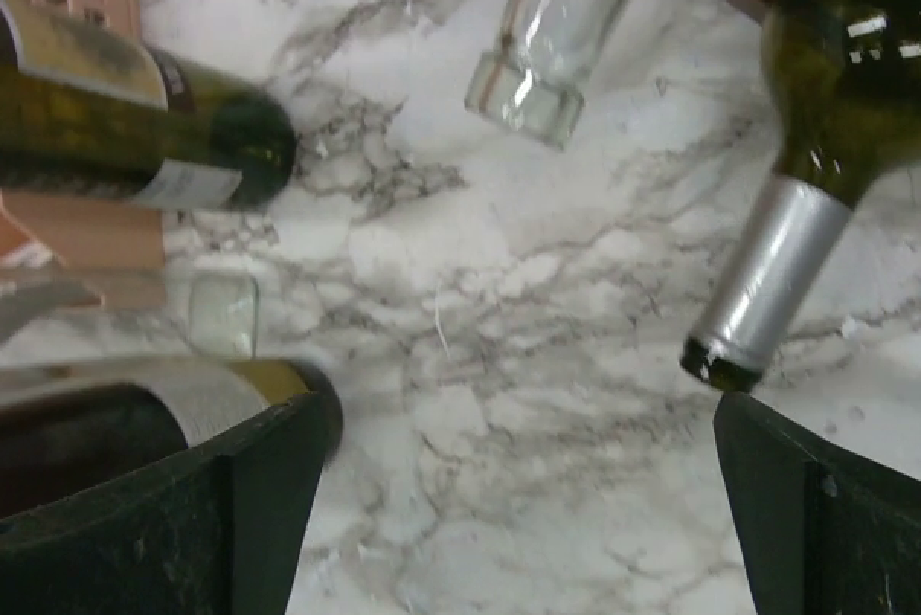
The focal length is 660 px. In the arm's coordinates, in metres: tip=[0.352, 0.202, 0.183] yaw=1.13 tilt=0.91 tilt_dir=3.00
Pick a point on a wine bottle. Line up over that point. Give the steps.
Wine bottle: pixel (895, 46)
Spot straight below the gripper: (661, 358)
Error right in the picture ≈ 0.084 m
Error up in the picture ≈ 0.092 m
Picture right, in the arm's axes = (cos(yaw), sin(yaw)) = (cos(1.13), sin(1.13)) = (0.427, 0.904)
Picture up, in the arm's axes = (-sin(yaw), cos(yaw)) = (-0.904, 0.427)
Move = error right · picture right + error up · picture up = 0.084 · (0.427, 0.904) + 0.092 · (-0.904, 0.427) = (-0.047, 0.115) m
New position = tip + move = (0.352, 0.202) + (-0.047, 0.115) = (0.305, 0.317) m
Distance to move = √((-0.047)² + 0.115²) = 0.124 m
Already lined up (within 0.02 m)? 0.124 ≥ 0.02, so no
